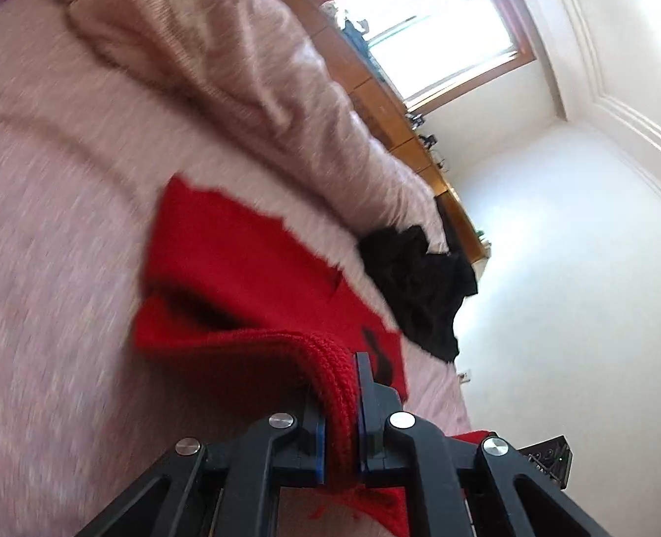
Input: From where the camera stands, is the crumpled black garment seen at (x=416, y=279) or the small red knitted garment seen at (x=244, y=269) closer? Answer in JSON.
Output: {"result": "small red knitted garment"}
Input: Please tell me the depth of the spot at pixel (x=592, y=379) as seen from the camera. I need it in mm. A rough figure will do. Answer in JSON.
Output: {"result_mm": 1169}
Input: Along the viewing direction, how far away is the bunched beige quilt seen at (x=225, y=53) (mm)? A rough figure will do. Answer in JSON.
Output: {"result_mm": 354}
